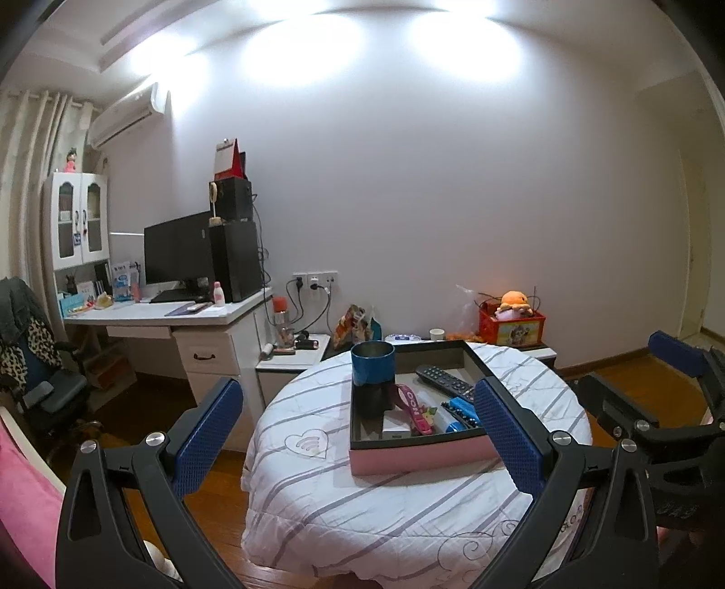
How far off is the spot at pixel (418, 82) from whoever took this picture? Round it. 115 centimeters
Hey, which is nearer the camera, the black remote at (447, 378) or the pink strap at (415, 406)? the pink strap
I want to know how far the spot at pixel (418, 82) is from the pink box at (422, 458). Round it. 163 centimeters
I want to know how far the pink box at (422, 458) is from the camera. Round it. 28 centimeters
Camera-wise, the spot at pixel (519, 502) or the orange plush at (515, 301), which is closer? the spot at pixel (519, 502)
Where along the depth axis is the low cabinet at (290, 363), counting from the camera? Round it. 121 centimeters
